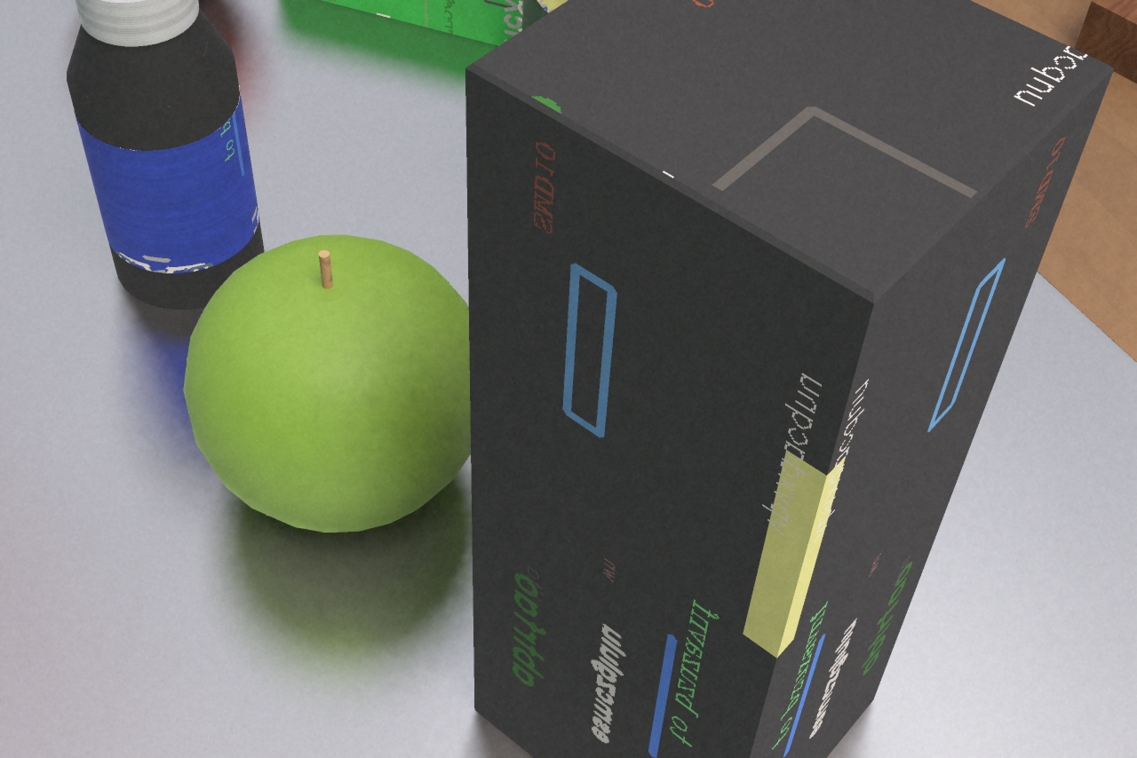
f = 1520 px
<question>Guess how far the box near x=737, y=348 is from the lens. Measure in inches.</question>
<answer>Depth: 8.4 inches.</answer>
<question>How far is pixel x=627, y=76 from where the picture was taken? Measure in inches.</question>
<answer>Its depth is about 8.6 inches.</answer>
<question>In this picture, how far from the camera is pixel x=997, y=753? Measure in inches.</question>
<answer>Maybe 14.1 inches.</answer>
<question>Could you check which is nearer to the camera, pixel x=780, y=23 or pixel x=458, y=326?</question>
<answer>Should be pixel x=780, y=23.</answer>
